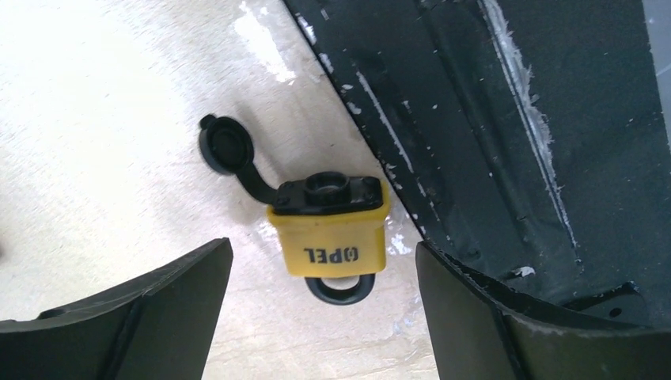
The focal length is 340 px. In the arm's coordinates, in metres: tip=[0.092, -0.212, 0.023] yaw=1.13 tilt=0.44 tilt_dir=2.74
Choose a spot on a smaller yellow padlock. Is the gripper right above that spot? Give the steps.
Smaller yellow padlock: pixel (327, 211)
Going straight down, the gripper lands at: (322, 248)
Gap right in the image ~ 0.002 m
Gap up in the image ~ 0.021 m
Image right, in the arm's axes = (cos(yaw), sin(yaw)) = (cos(1.13), sin(1.13)) = (0.427, 0.904)
Image up, in the arm's axes = (-sin(yaw), cos(yaw)) = (-0.904, 0.427)
Move = gap right * image right + gap up * image up = 0.002 * (0.427, 0.904) + 0.021 * (-0.904, 0.427) = (-0.018, 0.011) m
Goal = tip + move = (0.092, -0.212) + (-0.018, 0.011) = (0.074, -0.201) m
Distance to move = sqrt((-0.018)**2 + 0.011**2) = 0.021 m
Lined up (within 0.02 m)? 0.021 >= 0.02, so no
